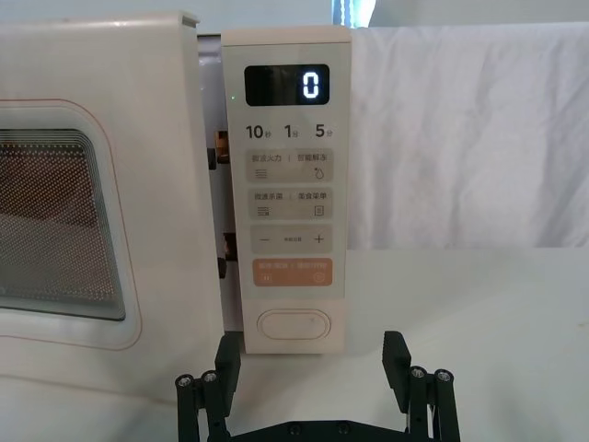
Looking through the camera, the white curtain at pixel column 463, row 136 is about 56.5 centimeters away.
